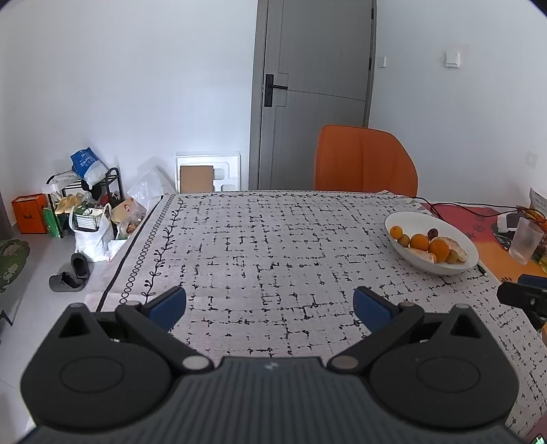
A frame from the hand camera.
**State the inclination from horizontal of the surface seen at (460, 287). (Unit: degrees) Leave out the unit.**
0

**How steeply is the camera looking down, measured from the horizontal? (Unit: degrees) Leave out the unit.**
29

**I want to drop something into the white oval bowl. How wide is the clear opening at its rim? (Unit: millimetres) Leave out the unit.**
193

